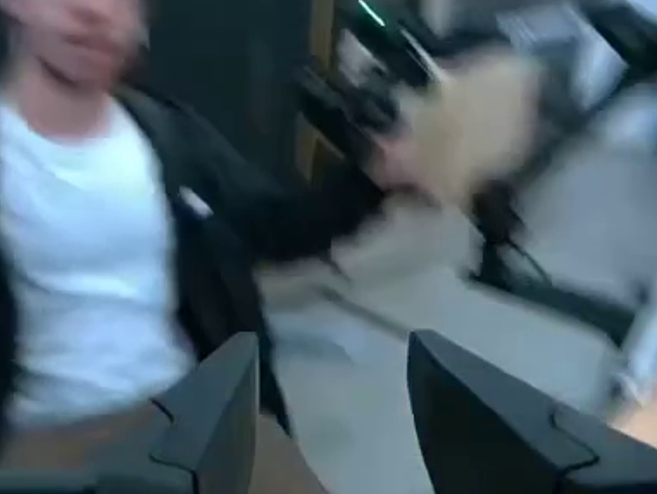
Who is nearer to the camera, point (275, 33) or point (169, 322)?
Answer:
Point (169, 322), by the look of it.
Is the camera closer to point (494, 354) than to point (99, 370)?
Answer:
no
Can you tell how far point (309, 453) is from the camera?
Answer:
It's roughly 1.68 m from the lens.
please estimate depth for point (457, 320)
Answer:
Its depth is about 2.55 m.
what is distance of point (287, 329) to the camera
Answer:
Roughly 2.41 m from the viewpoint.
